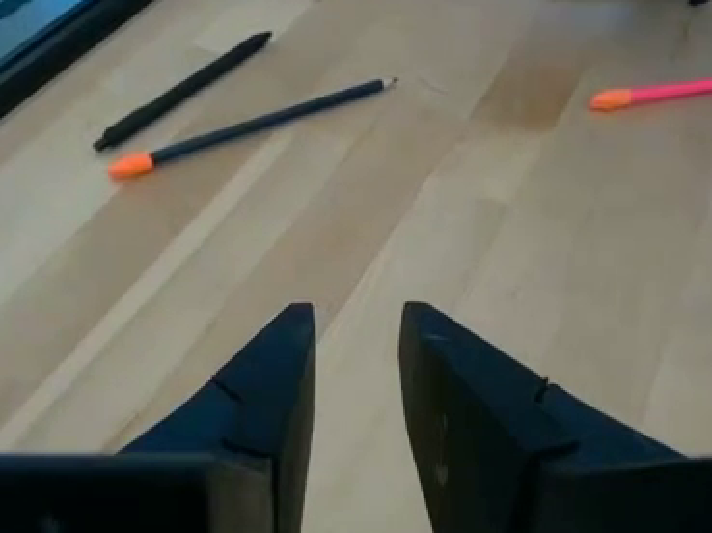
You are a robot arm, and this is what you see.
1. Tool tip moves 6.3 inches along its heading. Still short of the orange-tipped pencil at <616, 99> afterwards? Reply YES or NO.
YES
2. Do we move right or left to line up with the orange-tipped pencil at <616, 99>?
Looks like right.
